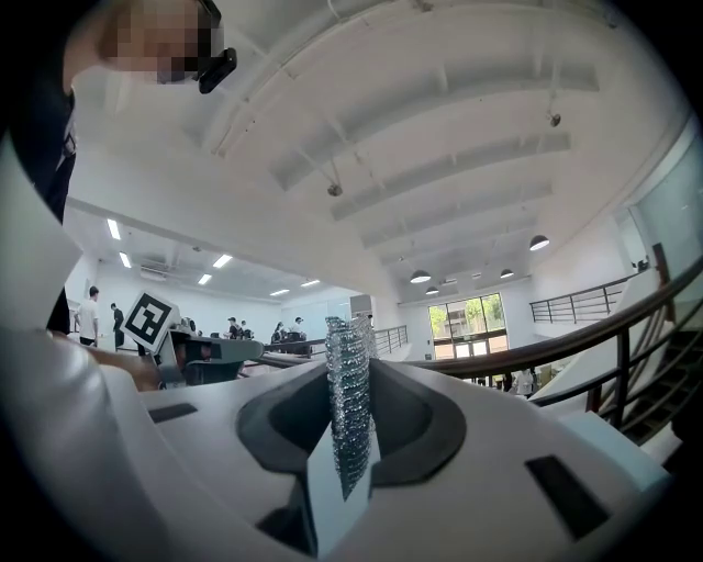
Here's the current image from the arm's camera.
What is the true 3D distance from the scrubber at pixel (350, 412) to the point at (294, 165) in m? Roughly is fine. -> 3.2
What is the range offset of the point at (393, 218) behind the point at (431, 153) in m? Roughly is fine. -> 1.7
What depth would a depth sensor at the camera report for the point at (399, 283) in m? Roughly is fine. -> 7.2
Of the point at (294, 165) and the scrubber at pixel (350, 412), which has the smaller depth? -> scrubber at pixel (350, 412)
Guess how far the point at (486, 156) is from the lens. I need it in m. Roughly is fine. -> 2.2
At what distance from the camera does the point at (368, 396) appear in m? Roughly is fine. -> 0.1
